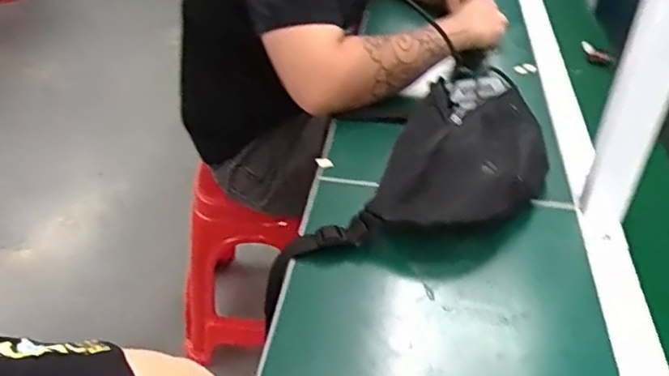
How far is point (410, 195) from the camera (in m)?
0.632
